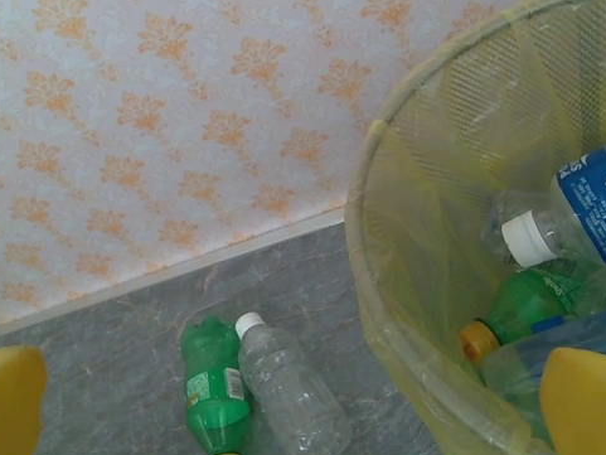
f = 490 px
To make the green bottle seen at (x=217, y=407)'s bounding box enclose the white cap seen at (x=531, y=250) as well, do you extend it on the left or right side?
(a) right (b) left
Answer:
a
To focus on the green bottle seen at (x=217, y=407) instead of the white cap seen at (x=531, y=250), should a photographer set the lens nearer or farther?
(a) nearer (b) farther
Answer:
b
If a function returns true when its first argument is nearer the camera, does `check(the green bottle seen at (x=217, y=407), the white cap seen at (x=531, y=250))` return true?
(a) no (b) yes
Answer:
a
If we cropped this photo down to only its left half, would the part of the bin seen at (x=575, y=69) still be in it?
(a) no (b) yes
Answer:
a
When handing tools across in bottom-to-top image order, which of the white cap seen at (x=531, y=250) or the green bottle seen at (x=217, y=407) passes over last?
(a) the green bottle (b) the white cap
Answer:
b
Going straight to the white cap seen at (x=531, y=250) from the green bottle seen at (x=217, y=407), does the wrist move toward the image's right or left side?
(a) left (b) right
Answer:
b
